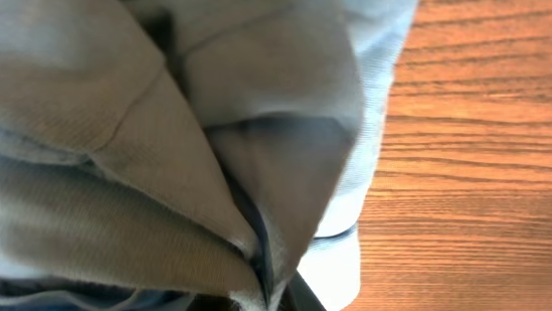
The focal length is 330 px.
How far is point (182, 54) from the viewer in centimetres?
10.2

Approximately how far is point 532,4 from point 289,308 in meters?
0.138

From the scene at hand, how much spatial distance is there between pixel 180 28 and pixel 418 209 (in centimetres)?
14.9

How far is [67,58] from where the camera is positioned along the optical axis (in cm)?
8.2

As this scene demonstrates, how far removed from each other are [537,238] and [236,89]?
0.201 metres

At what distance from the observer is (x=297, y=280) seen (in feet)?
0.252

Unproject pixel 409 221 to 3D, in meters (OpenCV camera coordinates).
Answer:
(0.074, 0.037, 0.184)

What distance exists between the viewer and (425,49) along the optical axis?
131 millimetres

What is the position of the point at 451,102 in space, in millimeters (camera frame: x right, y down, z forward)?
(76, -23, 144)

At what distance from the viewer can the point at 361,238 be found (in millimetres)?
190

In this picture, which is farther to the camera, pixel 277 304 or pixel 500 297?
pixel 500 297

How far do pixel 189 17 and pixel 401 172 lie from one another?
0.398ft

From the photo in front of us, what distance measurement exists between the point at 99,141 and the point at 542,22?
0.521ft

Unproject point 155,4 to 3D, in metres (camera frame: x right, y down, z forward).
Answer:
(-0.038, -0.047, 0.101)

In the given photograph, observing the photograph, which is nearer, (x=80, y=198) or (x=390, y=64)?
(x=80, y=198)

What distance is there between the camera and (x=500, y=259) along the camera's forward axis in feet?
0.672

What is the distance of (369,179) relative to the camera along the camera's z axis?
13.9 centimetres

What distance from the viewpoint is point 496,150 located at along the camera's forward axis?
6.27 inches

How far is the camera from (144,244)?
0.082m

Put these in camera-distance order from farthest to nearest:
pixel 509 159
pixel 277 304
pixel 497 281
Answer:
pixel 497 281 > pixel 509 159 > pixel 277 304

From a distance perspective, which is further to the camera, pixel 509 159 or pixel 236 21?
pixel 509 159

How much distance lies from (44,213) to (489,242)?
220mm

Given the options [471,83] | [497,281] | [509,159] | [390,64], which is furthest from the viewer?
[497,281]
